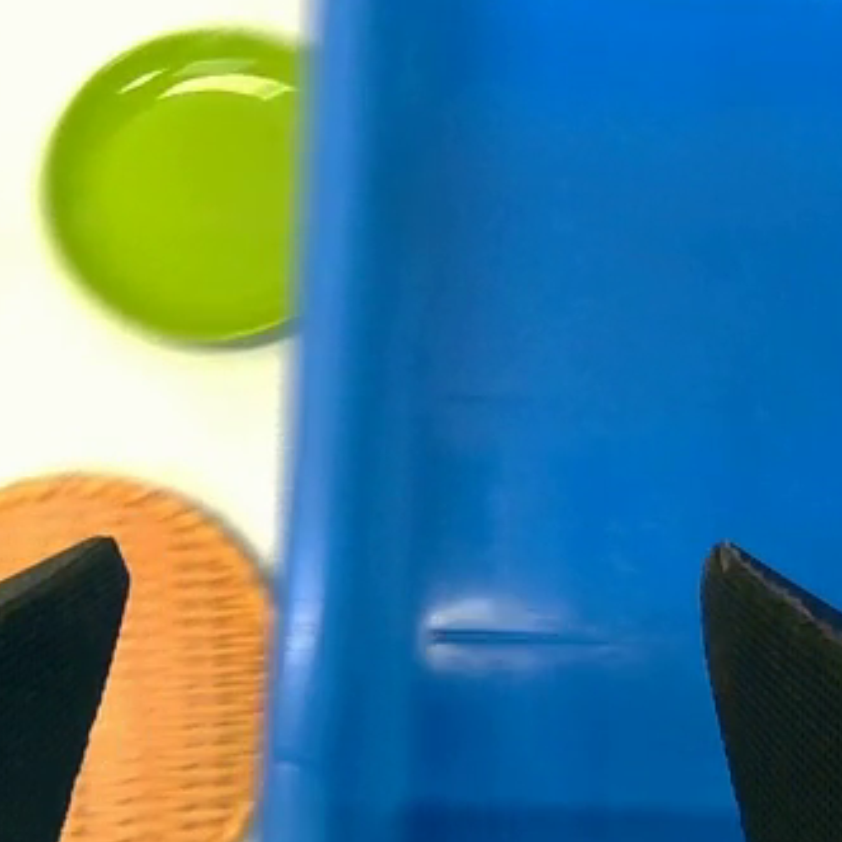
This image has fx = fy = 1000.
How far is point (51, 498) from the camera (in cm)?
40.6
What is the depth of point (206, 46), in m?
0.45
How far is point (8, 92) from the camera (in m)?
0.46
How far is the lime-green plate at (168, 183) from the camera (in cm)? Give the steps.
True size ≈ 14.0 cm
Edge pixels: (164, 334), (175, 35)
Size in the image = √((175 - 164)² + (334 - 35)²) = 299 px
Distance = focal length · true size / size in the image = 1000 · 14.0 / 299 = 46.8 cm
